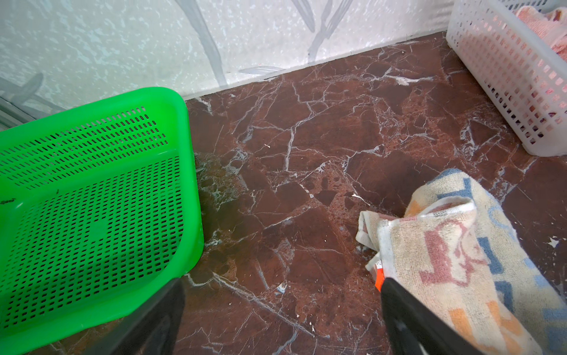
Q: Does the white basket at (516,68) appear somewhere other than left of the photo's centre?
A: yes
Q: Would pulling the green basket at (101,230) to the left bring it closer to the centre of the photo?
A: no
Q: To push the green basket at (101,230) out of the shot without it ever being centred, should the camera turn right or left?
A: right
